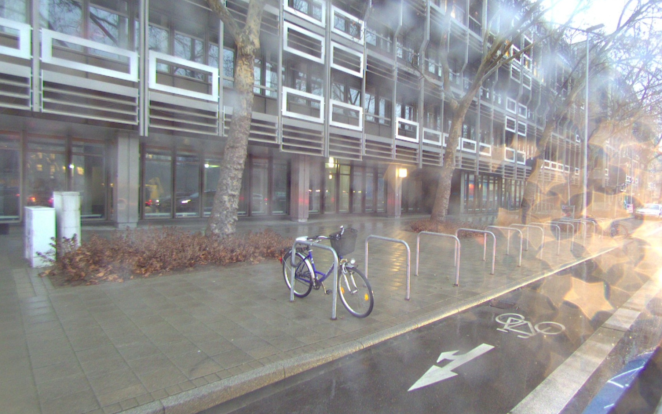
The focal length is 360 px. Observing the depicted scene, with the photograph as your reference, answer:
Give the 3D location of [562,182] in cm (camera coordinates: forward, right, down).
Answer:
(4528, 2866, -290)

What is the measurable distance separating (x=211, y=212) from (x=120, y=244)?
2158mm

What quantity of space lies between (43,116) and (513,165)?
1271 inches

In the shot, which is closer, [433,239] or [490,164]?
[433,239]

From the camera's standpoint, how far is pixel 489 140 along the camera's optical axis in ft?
105

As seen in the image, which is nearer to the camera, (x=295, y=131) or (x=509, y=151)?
(x=295, y=131)

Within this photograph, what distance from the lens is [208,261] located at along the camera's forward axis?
7199mm

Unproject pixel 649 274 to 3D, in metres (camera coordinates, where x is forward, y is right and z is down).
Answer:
(7.85, 6.79, 1.38)

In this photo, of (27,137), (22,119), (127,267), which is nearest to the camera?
(127,267)

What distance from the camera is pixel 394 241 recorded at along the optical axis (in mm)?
11768

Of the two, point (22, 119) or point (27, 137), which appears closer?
point (22, 119)

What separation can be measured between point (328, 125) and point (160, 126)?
23.3 ft

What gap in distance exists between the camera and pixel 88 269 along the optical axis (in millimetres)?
6187

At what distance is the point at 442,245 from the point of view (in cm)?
1112

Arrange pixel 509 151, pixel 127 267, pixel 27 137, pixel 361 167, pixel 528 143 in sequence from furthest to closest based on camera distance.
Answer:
1. pixel 528 143
2. pixel 509 151
3. pixel 361 167
4. pixel 27 137
5. pixel 127 267

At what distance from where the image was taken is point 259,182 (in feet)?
63.5

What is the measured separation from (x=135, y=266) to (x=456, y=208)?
2459 cm

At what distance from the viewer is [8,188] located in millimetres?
11945

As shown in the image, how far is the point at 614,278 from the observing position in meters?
7.38

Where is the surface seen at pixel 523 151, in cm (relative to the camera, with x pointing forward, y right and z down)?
(3237, 1706, -475)

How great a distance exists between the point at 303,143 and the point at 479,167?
608 inches

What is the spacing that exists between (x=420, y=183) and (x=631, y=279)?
22.5m

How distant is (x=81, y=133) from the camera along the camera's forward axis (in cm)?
1316
